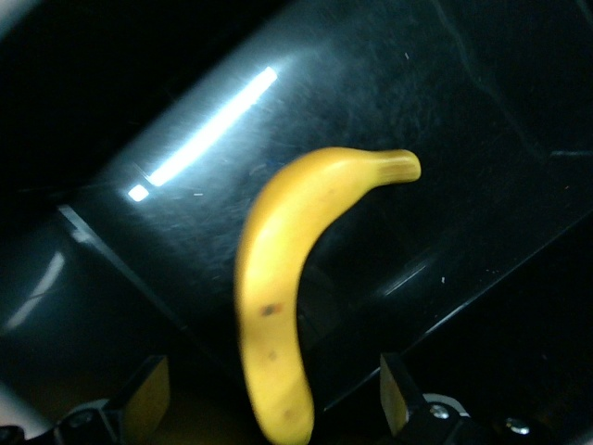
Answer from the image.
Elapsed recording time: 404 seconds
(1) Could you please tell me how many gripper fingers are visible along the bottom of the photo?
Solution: Two gripper fingers.
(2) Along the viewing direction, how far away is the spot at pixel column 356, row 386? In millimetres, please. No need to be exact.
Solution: 238 mm.
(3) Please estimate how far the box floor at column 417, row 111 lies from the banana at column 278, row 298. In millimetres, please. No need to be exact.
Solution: 131 mm.
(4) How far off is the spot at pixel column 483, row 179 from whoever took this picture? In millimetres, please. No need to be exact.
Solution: 214 mm.
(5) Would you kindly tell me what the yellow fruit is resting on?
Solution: The yellow fruit is resting on a shiny black surface.
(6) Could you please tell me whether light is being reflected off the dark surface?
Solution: Yes, a bright streak of light is reflected off the dark surface.
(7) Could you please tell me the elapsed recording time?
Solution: The elapsed recording time is 404 seconds.
